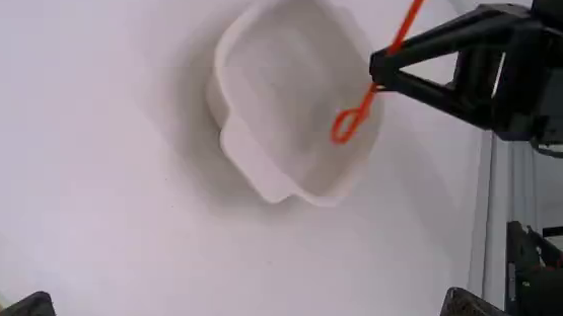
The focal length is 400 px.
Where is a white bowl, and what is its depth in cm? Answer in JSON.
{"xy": [289, 65], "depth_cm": 35.8}
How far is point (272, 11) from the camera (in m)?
0.32
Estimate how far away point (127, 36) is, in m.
0.25
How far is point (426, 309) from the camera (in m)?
0.40
